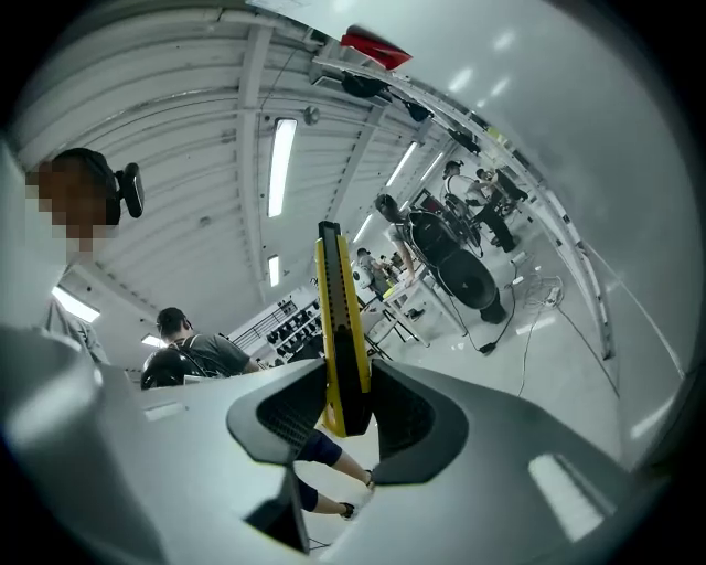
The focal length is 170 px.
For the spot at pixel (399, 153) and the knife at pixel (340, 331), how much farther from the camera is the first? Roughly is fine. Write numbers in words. Three hundred twenty-eight centimetres
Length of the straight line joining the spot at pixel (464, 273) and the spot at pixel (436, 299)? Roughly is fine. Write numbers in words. Forty-six centimetres
